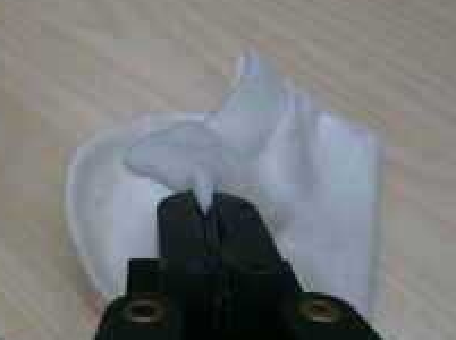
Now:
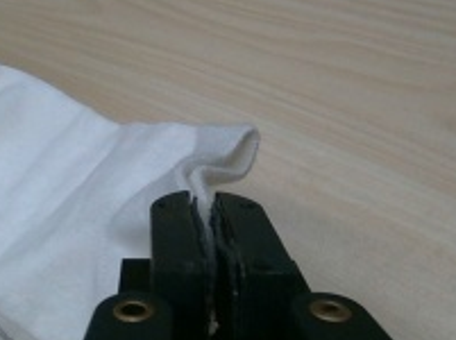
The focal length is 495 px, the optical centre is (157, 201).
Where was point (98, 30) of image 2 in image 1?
[116, 67]
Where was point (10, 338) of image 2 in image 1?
out of view
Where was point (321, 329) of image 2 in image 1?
on the gripper
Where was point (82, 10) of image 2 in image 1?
[94, 23]
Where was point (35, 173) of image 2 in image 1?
out of view
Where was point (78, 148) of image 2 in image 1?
out of view
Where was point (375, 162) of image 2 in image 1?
out of view
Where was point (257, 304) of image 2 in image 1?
on the gripper
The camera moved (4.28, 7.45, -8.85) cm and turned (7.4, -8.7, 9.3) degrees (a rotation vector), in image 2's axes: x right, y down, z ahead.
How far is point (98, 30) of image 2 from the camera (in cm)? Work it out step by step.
In image 1: (116, 67)
Lens distortion: small
With the camera's turn undone = (116, 67) rotated by (-7.4, 8.7, -9.3) degrees = (176, 136)
Disparity in y = 136 - 30 = 106 px
Pixels from centre = 136 - 201 = -65 px
Depth = (focal length * move down - pixels from centre * move ahead) / disparity = (495 * 7.45 - (-65) * (-8.85)) / 106 = (3687.75 - 575.25) / 106 = 3112.5 / 106 = 29.4 cm
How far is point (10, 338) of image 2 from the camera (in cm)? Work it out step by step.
In image 1: out of view, so can't triangulate
Estimated depth ~ 20.0 cm
